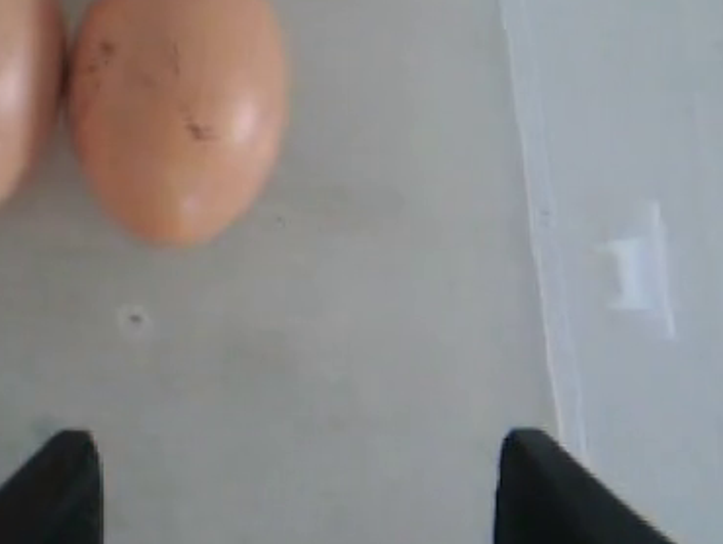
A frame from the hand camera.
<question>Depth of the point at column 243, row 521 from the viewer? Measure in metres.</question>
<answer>About 0.221 m</answer>
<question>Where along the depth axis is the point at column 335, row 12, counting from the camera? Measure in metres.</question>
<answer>About 0.229 m</answer>
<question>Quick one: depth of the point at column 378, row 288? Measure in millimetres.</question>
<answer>About 231 mm</answer>
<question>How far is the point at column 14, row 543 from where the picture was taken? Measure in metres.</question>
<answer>About 0.089 m</answer>
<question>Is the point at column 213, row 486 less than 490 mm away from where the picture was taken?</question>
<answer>Yep</answer>
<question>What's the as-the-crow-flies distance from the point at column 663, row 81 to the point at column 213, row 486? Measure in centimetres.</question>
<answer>About 15.2 cm</answer>
